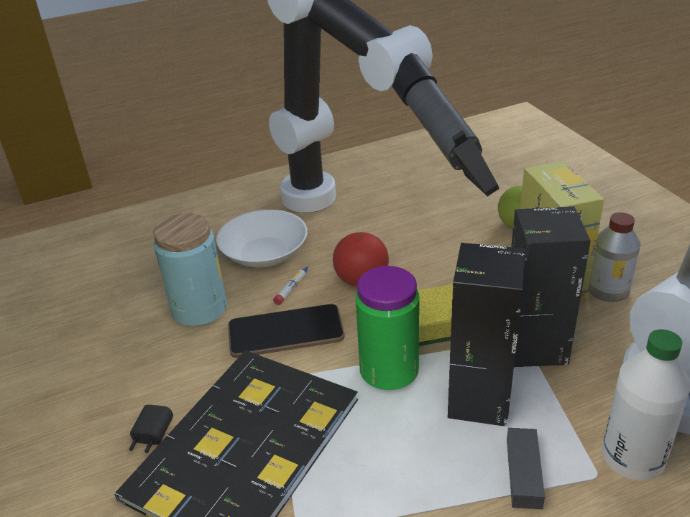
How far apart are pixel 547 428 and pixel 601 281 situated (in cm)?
25.5

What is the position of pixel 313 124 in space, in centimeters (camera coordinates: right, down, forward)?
(-5.0, -20.9, 115.1)

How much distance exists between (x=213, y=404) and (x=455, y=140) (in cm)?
43.3

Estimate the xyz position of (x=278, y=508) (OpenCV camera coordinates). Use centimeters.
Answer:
(-6.9, 26.0, 76.7)

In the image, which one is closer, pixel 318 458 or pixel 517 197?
pixel 318 458

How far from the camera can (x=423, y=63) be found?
3.315 feet

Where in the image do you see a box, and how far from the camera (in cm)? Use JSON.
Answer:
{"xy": [484, 332], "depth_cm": 76.5}

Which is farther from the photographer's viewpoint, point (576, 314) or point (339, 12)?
point (339, 12)

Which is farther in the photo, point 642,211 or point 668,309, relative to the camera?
point 642,211

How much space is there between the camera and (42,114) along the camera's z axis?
2716 millimetres

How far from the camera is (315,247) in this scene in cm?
115.0

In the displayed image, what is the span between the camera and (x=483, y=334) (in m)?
0.768

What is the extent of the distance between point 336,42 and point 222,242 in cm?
319.2

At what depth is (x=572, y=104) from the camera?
3.316m

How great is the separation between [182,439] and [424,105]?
1.703ft

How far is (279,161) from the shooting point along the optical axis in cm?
304.0

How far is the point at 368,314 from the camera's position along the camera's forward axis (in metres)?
0.828

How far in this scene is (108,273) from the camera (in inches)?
44.25
